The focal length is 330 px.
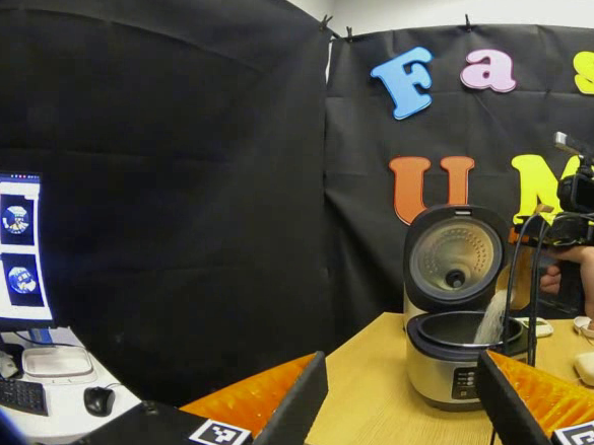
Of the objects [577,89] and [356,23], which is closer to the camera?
[577,89]

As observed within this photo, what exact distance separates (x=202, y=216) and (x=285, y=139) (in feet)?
1.415

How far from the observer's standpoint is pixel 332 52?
1.270 meters

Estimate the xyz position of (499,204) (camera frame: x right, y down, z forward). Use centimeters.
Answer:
(68.5, -7.3, 94.9)

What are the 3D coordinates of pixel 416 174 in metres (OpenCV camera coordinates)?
(0.427, -0.199, 1.101)

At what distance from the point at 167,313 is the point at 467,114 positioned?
1.253 metres

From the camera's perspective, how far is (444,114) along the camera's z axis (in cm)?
105.7

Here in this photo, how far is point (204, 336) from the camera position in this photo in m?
0.906

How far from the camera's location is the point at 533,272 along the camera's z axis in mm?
292

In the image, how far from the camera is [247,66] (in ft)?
3.124

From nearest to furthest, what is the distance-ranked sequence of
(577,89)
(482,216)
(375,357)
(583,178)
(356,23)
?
(583,178)
(482,216)
(375,357)
(577,89)
(356,23)

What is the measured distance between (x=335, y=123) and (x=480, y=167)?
1.977 ft

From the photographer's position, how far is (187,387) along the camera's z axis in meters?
0.836

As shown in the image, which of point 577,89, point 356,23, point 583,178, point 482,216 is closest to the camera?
point 583,178

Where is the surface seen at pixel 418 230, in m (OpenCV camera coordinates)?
(0.223, 0.018, 0.566)

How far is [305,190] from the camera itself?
1.187m

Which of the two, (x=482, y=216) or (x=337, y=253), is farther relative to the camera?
(x=337, y=253)

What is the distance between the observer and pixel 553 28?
0.779 meters

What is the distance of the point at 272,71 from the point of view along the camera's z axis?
3.394ft

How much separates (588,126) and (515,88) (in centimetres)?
33.1

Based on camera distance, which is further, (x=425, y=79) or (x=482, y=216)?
(x=425, y=79)

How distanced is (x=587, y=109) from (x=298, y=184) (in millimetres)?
1140

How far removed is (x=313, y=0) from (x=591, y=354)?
8.441 ft
